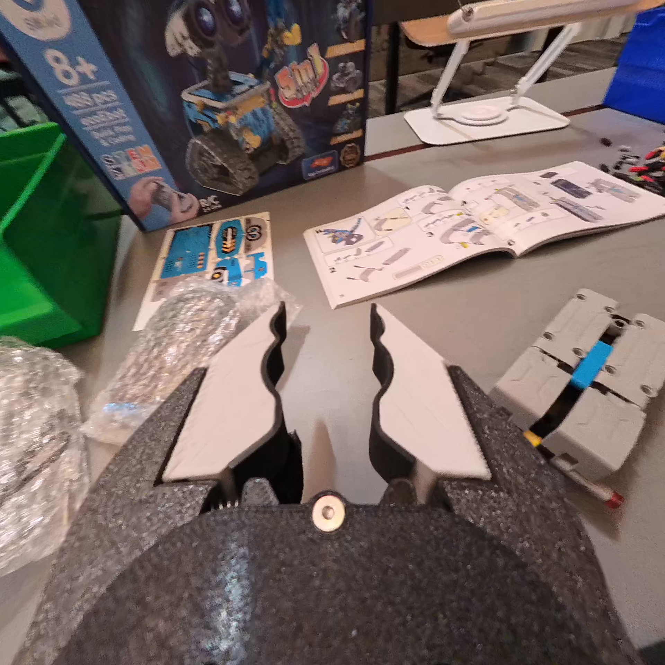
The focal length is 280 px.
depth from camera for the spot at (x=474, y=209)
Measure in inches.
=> 12.0 inches
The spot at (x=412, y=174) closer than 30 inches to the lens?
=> yes
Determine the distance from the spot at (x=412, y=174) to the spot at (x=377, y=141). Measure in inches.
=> 5.3 inches
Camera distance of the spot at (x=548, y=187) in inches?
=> 12.5 inches
